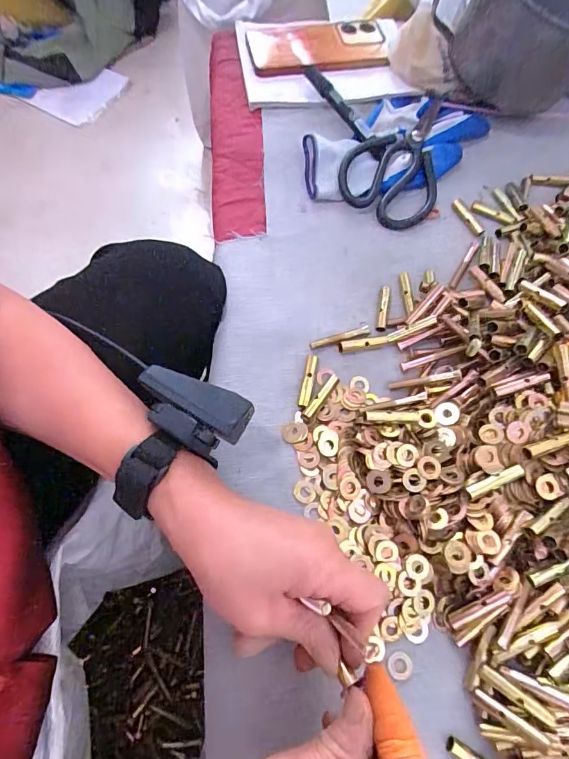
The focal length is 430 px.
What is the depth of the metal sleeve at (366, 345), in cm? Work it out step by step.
Edges: (338, 348), (388, 340)
True size ≈ 4.2 cm
Apparent size = √((388 - 338)² + (348 - 340)²) = 51 px
Depth = focal length × true size / apparent size = 430 × 4.2 / 51 = 35.4 cm
